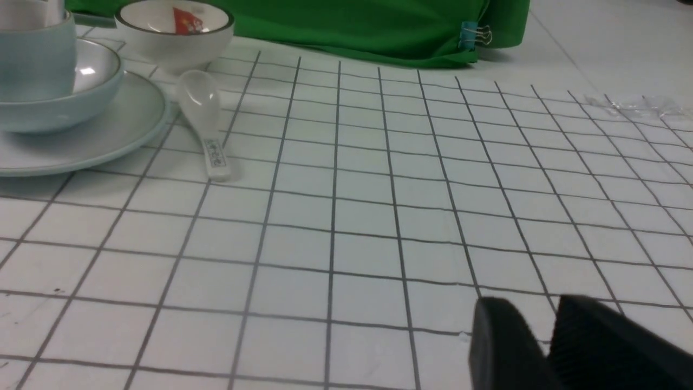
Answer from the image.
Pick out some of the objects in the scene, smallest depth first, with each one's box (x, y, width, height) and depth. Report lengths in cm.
light blue cup: [0, 0, 76, 102]; 34.4 cm
light blue bowl: [0, 39, 124, 95]; 40.4 cm
light blue plate: [0, 72, 171, 105]; 41.4 cm
white spoon: [176, 70, 55, 111]; 43.7 cm
white bowl: [115, 0, 119, 74]; 51.6 cm
green cloth: [66, 0, 463, 68]; 61.3 cm
clear plastic wrapper: [585, 95, 108, 24]; 61.5 cm
binder clip: [458, 22, 35, 28]; 61.7 cm

